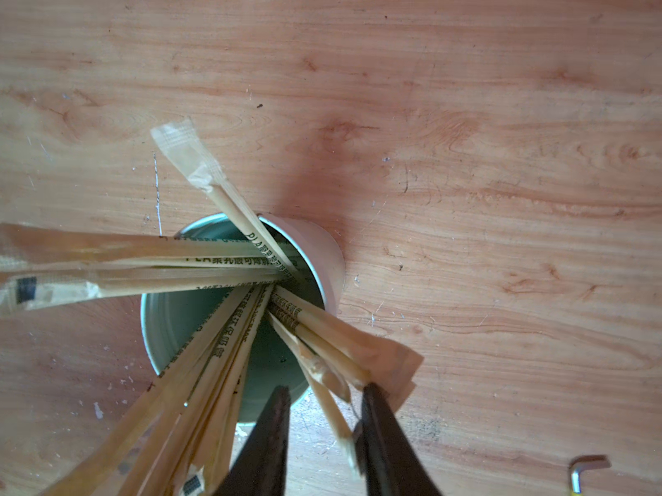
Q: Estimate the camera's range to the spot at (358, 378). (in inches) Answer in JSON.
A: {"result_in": 3.9}
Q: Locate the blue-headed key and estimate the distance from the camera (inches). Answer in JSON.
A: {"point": null, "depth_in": null}
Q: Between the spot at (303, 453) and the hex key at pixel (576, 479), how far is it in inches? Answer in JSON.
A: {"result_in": 10.9}
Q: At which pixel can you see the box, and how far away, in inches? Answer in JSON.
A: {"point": null, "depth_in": null}
